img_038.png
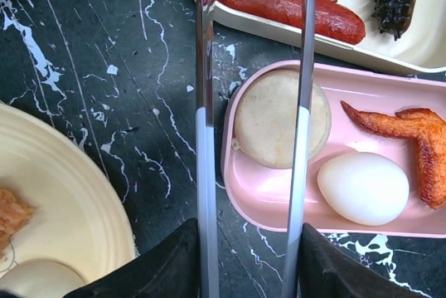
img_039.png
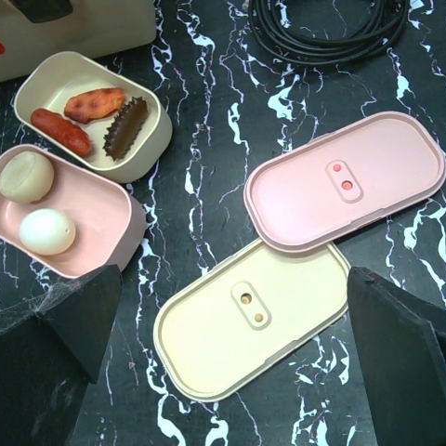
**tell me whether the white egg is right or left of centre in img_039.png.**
left

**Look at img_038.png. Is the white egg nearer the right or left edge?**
right

